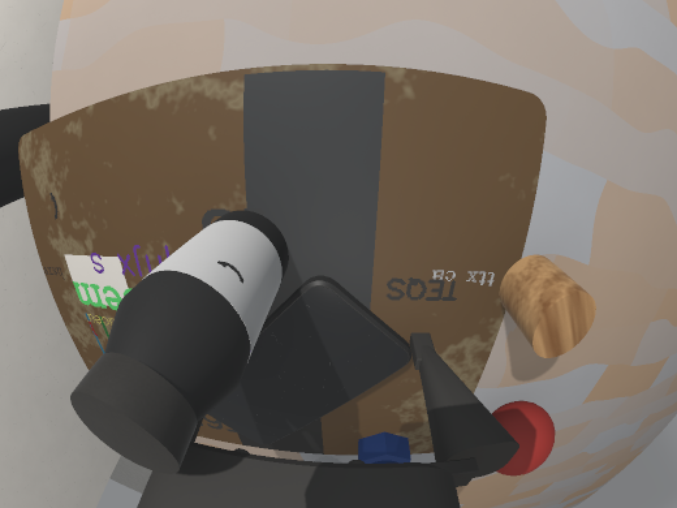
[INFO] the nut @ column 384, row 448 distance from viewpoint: 17.8 centimetres
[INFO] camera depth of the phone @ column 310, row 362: 15.4 centimetres
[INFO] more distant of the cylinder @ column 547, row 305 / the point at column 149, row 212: The point at column 149, row 212
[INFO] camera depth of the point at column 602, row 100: 9.4 centimetres
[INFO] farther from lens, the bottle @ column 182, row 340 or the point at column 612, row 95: The point at column 612, row 95
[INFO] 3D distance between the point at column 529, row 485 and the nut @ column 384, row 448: 30.3 centimetres
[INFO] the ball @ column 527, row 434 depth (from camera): 13.5 centimetres
